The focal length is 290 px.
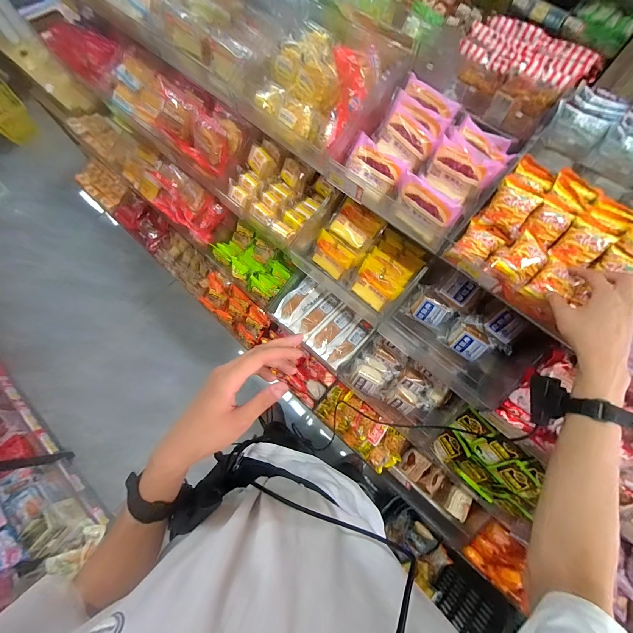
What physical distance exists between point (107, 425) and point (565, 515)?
2143 mm

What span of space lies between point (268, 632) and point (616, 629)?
0.316 meters

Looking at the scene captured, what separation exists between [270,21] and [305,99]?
0.279 meters

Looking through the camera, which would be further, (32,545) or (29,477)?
(29,477)

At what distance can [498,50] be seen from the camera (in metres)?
0.562

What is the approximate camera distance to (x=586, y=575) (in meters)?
0.311

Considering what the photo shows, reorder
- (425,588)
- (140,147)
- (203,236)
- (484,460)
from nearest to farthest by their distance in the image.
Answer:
(484,460) → (203,236) → (140,147) → (425,588)

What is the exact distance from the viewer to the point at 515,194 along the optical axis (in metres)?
0.519

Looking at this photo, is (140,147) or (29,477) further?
(29,477)

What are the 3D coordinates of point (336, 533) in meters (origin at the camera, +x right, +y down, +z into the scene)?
(0.027, 0.288, 0.387)

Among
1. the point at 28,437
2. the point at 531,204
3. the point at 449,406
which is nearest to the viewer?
the point at 531,204

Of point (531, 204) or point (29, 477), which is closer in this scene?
point (531, 204)

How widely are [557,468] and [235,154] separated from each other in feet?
3.246

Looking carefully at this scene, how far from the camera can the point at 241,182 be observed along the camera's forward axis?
33.96 inches

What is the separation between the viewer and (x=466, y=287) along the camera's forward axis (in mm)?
709

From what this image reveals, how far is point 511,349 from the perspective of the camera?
28.07 inches

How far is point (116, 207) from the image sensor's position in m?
1.326

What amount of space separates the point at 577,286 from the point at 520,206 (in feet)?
0.560

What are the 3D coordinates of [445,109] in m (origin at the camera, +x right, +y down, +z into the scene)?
(0.267, -0.428, 0.601)

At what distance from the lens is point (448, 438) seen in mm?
816

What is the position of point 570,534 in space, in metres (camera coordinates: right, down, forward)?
(0.293, 0.252, 0.336)

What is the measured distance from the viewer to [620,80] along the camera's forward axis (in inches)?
62.38

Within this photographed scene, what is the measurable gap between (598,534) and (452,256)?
0.438 metres
